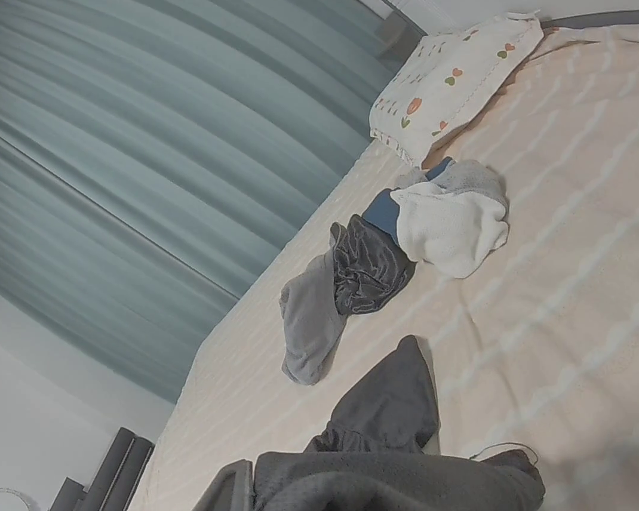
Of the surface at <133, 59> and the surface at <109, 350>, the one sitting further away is the surface at <109, 350>.
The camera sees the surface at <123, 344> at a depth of 2.19m.
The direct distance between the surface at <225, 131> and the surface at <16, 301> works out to 2.64m.
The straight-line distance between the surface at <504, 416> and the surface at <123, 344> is 2.72m.
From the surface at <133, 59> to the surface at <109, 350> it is 2.32m.
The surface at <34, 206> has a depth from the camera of 1.60m.
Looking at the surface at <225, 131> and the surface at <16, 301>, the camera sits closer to the surface at <225, 131>.
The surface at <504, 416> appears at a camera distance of 0.24m.
